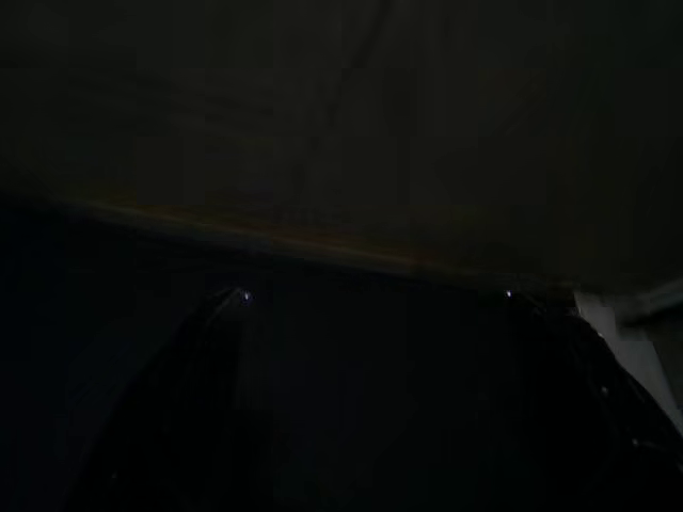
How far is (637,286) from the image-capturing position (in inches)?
34.80
